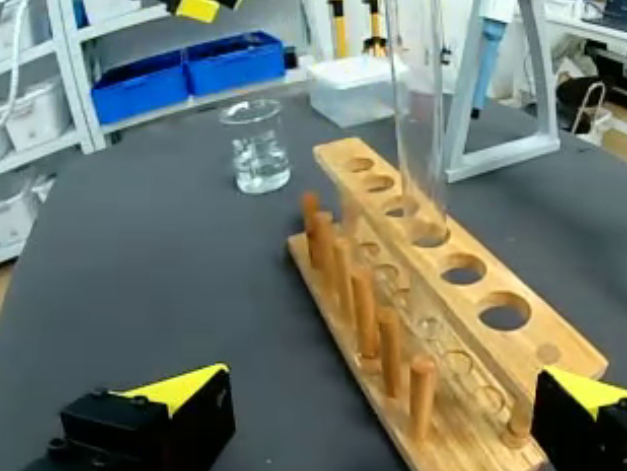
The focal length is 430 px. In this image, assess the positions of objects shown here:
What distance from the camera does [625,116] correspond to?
7.747ft

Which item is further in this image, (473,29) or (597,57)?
(597,57)

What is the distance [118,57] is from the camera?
197.6cm

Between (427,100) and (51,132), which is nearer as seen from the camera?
(427,100)

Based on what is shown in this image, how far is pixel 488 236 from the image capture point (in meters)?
0.328

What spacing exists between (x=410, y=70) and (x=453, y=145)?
0.258 m

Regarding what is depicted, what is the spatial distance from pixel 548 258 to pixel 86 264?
1.378ft

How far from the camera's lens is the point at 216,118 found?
0.684 metres

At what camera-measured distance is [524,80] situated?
253.2 centimetres

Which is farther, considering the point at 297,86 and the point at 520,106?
the point at 520,106

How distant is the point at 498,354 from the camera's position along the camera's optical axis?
13.9cm

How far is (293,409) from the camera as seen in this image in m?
0.231

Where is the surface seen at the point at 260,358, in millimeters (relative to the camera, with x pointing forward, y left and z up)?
(267, 35, -78)

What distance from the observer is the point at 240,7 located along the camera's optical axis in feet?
6.688

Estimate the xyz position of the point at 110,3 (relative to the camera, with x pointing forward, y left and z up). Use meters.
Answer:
(1.441, 0.882, 0.929)

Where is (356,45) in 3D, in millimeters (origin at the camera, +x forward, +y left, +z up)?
(2282, -217, 1087)

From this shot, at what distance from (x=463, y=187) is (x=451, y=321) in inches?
10.27

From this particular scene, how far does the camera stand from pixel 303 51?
7.275ft

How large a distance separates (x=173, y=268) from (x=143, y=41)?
2.077m

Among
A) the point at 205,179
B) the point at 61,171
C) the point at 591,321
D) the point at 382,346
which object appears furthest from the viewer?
the point at 61,171

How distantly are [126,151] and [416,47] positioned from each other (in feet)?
1.956

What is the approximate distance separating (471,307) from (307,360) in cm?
13.0

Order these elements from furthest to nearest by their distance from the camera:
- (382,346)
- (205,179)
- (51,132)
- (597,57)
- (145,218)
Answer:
(597,57) > (51,132) > (205,179) > (145,218) > (382,346)
